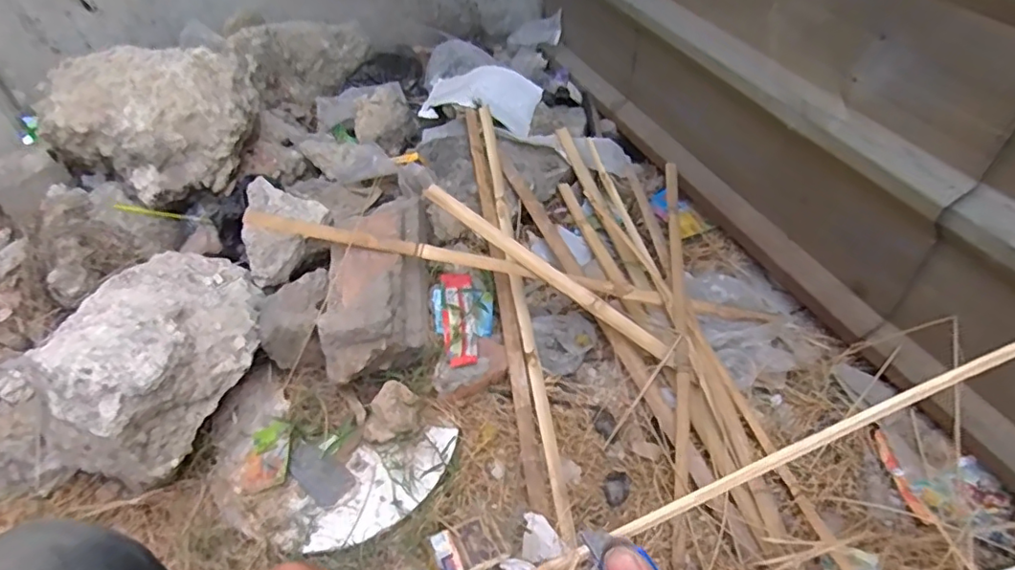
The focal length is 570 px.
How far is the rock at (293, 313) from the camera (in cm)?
93.9
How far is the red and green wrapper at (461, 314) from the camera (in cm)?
100.3
